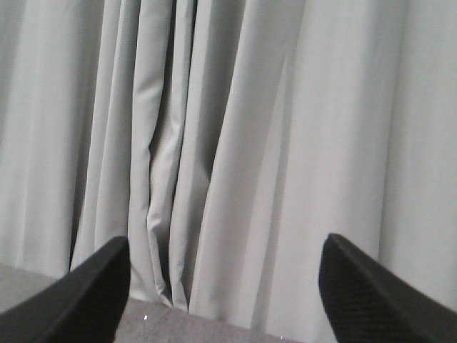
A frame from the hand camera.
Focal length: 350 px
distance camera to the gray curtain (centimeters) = 55
